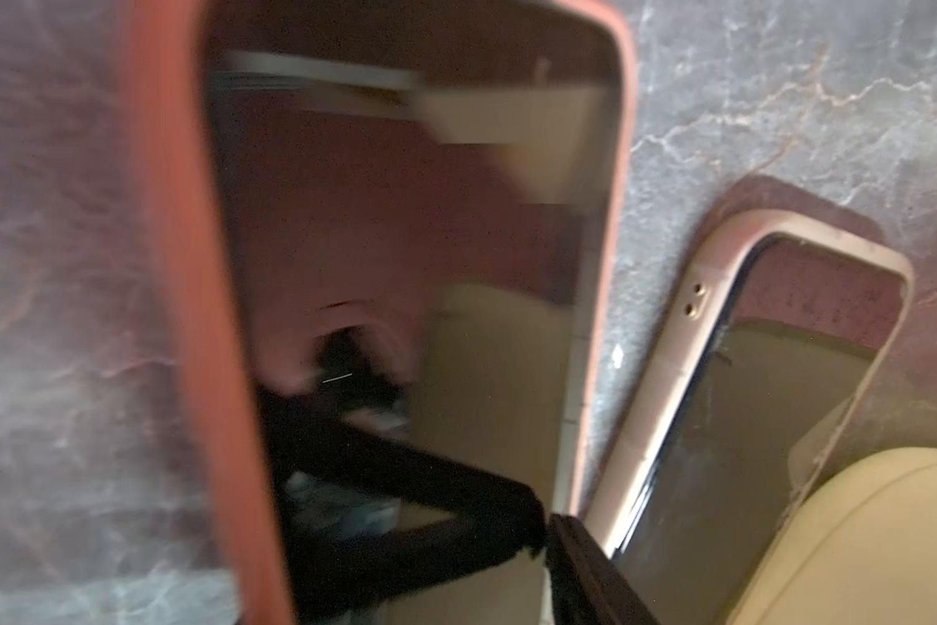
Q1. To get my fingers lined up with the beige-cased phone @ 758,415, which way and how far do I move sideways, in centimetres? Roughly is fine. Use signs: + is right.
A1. +9

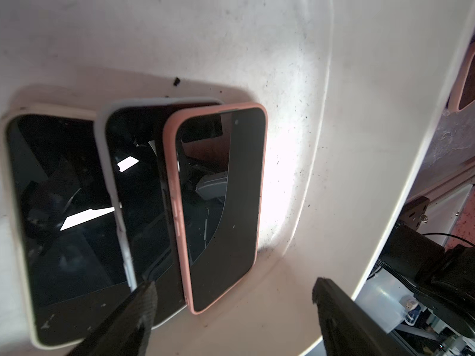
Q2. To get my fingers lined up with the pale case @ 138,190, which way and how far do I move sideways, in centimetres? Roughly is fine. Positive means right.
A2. -5

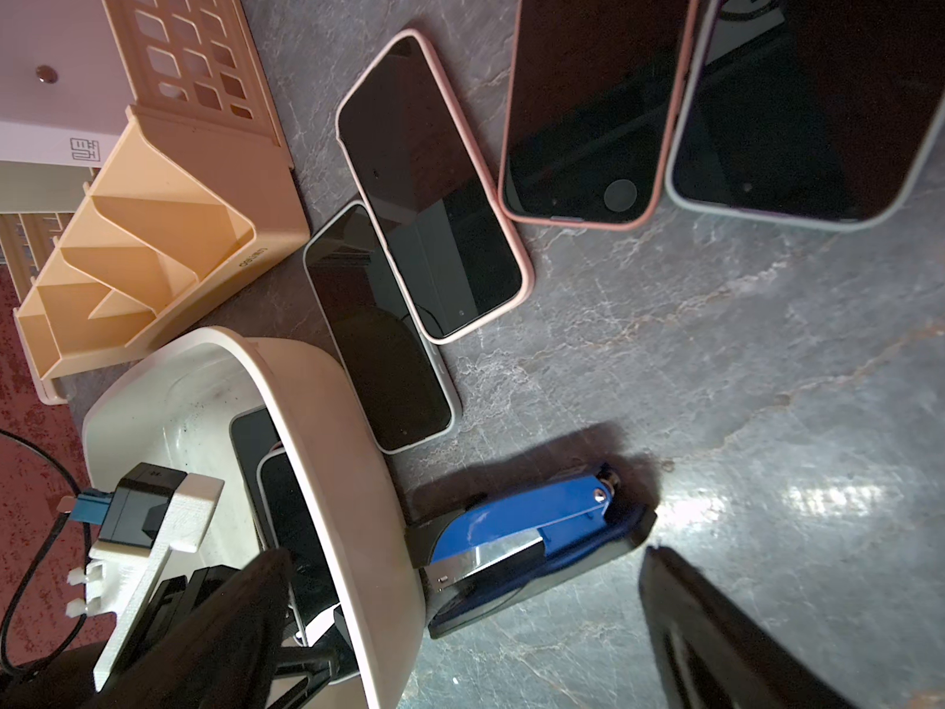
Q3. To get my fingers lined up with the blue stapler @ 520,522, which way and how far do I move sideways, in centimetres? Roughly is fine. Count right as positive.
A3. +3

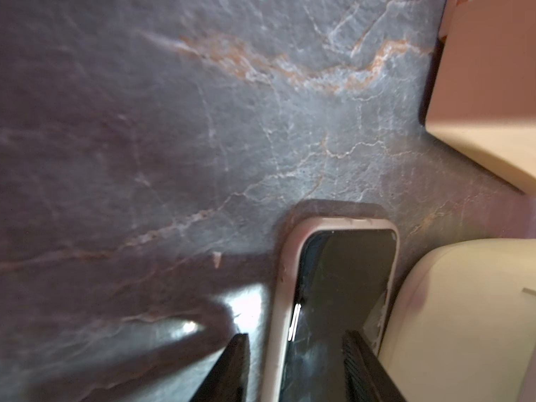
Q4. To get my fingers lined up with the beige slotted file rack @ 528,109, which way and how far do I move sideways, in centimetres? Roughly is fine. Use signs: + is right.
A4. +10

